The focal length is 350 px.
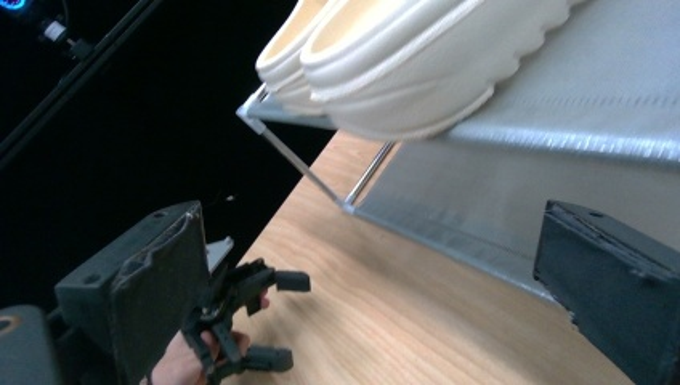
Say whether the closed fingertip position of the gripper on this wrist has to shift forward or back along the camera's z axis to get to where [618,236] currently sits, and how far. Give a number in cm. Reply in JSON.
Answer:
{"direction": "back", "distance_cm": 4.2}

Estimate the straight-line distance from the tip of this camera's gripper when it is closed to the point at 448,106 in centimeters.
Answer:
5.9

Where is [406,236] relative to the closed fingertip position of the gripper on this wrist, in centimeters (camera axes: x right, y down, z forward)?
(6.7, 4.3, 28.0)

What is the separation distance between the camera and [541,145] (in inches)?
4.60

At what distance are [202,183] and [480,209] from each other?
107.6 cm

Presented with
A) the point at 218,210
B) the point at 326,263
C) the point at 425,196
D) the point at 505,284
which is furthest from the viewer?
the point at 218,210

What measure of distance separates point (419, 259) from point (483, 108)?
24.9cm

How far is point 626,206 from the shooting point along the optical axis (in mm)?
267

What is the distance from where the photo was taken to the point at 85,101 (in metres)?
0.991

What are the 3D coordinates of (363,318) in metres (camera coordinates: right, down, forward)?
(0.025, 0.134, 0.369)

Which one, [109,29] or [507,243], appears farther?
[109,29]

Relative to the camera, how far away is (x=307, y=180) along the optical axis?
615 mm

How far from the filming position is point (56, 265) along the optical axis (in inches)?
40.90

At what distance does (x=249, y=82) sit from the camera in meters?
1.245

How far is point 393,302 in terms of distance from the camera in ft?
1.169

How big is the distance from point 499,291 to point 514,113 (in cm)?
21.0

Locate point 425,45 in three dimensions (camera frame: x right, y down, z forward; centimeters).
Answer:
(3.1, -5.3, 12.5)

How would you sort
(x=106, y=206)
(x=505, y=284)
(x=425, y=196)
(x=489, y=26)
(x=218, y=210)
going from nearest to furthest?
1. (x=489, y=26)
2. (x=505, y=284)
3. (x=425, y=196)
4. (x=106, y=206)
5. (x=218, y=210)

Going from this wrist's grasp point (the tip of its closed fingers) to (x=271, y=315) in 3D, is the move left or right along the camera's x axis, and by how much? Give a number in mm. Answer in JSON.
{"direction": "left", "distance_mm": 100}

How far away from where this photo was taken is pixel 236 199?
1.306 m

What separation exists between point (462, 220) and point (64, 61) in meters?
1.119

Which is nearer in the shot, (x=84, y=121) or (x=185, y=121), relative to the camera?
(x=84, y=121)

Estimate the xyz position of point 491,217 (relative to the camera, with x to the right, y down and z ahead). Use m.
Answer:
(0.147, 0.025, 0.337)

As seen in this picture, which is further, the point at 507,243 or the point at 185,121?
the point at 185,121

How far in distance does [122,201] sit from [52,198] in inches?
6.88

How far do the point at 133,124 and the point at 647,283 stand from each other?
124.5cm

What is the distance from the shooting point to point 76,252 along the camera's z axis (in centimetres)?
106.0
